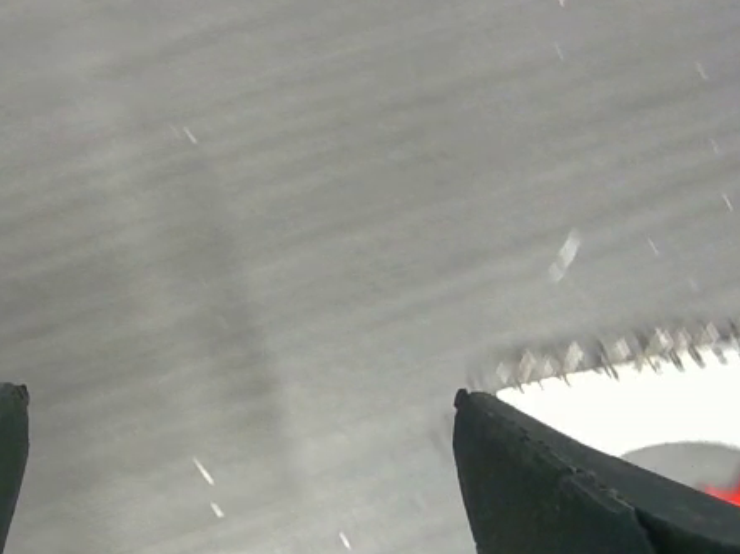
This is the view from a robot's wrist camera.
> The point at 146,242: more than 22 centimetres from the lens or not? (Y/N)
Y
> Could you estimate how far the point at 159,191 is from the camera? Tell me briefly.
30.3 centimetres from the camera.
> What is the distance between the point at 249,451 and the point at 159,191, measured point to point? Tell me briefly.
Roughly 11.8 centimetres.
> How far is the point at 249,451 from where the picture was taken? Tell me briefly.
Roughly 29.7 centimetres.
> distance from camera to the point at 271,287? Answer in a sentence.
That's 30.8 centimetres.
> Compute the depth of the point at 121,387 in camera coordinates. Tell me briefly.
Roughly 28.8 centimetres from the viewpoint.
